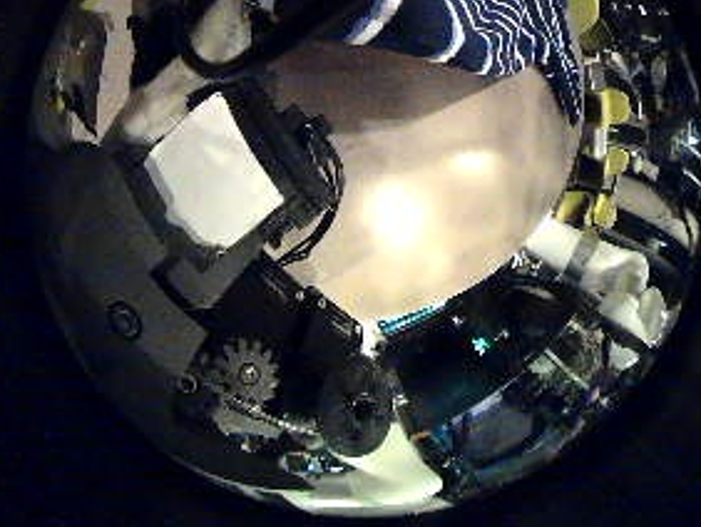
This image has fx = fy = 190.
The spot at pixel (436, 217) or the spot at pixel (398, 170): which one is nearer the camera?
the spot at pixel (398, 170)
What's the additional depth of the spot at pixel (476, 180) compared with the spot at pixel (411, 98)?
2 inches
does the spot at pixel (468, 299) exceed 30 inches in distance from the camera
no
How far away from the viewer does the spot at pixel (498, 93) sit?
3 inches
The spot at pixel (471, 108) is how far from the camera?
4 inches
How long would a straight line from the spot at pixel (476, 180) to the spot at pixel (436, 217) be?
2 inches
